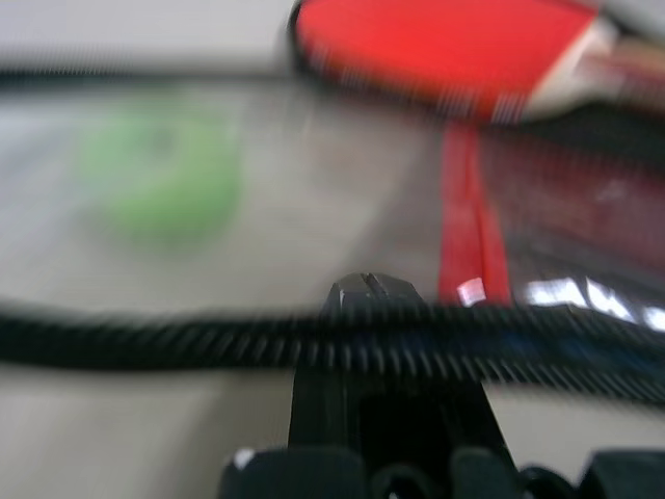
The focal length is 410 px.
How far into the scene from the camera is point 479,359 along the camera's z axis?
0.082 meters

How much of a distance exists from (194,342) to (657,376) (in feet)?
0.362

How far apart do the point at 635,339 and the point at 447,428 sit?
6.7 centimetres

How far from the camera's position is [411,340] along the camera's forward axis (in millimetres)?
82

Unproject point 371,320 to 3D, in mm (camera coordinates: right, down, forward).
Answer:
(8, 14, 84)

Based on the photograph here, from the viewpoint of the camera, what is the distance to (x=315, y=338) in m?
0.085

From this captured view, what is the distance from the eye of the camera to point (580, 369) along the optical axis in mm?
87

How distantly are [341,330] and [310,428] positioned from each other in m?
0.026

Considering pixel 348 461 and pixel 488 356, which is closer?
pixel 348 461

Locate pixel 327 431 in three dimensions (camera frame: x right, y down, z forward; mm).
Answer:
(0, 26, 60)

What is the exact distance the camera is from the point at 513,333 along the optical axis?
0.288ft

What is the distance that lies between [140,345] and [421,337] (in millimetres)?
73

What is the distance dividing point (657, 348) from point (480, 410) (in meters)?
0.064

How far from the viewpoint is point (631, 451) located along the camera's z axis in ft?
0.173

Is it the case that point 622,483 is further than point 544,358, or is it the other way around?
point 544,358

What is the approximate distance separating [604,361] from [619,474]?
0.168ft

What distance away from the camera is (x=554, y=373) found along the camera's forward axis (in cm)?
8.4

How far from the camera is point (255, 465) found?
4.9 cm

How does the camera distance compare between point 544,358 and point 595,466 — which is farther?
point 544,358

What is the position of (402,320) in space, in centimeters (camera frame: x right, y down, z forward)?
(1.5, 1.4, 8.5)

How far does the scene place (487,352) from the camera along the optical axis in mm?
84
